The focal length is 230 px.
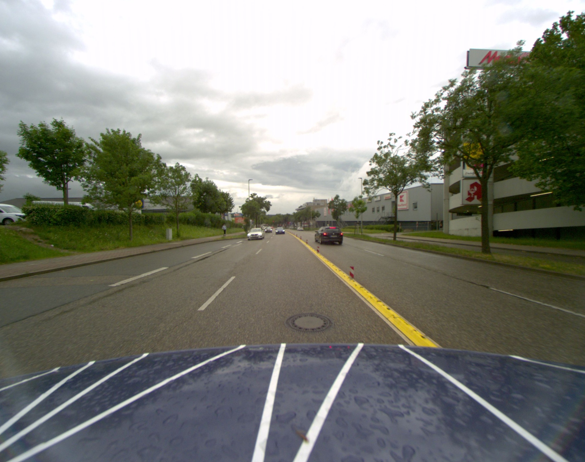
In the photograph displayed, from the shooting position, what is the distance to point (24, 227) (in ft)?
45.0

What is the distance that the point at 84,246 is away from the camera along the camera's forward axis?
47.0 feet

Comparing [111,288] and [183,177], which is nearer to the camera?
[111,288]

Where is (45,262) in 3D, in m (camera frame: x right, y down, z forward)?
(-11.50, 1.45, 10.21)

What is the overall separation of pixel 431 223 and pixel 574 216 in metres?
27.7

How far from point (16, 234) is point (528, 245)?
3228 centimetres

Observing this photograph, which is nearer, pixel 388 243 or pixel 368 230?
pixel 388 243

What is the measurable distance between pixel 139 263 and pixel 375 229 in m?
42.9

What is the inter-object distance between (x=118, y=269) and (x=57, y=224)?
1118 cm

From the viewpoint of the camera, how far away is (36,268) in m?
8.90

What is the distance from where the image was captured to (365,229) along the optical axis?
46.1 metres

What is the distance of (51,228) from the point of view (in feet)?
48.6

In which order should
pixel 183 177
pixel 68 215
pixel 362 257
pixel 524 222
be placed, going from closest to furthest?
pixel 362 257 < pixel 68 215 < pixel 524 222 < pixel 183 177

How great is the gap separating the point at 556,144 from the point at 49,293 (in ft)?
75.1

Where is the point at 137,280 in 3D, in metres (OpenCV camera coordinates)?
(-5.35, 1.71, 7.71)

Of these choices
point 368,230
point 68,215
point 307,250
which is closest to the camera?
point 307,250

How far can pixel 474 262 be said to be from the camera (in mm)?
10210

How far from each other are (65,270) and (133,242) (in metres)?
10.7

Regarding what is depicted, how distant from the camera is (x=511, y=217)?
20.5 metres

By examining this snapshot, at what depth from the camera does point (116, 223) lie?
69.6 feet

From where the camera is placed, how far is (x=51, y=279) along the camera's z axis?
7.64 m

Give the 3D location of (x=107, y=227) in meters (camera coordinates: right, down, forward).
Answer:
(-16.62, -0.32, 19.84)

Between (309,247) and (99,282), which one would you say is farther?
(309,247)
